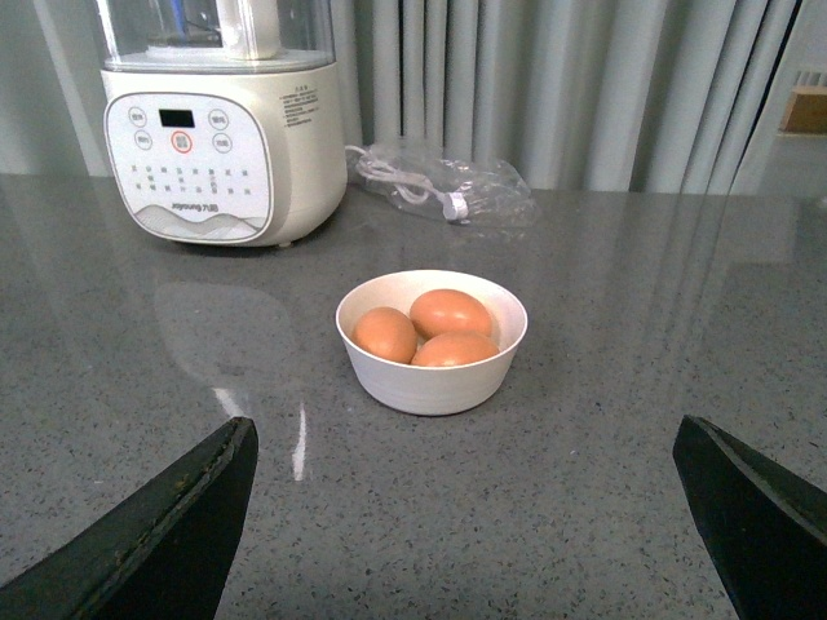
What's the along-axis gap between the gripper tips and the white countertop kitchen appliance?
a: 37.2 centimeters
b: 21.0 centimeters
a
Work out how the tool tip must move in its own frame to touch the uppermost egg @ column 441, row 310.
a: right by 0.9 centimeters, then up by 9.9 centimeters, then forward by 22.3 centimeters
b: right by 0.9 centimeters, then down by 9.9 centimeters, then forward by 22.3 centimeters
b
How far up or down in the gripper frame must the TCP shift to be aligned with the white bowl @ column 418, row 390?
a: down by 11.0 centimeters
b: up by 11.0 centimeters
a
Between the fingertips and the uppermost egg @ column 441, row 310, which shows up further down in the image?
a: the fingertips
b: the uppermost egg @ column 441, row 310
a
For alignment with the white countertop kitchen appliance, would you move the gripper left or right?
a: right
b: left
b
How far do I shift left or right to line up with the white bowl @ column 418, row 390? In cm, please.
left by 0.7 centimeters
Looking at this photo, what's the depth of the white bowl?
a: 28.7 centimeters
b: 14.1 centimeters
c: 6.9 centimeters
a
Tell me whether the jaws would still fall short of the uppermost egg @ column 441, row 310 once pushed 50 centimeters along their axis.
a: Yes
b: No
b
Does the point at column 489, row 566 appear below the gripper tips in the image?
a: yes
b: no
a
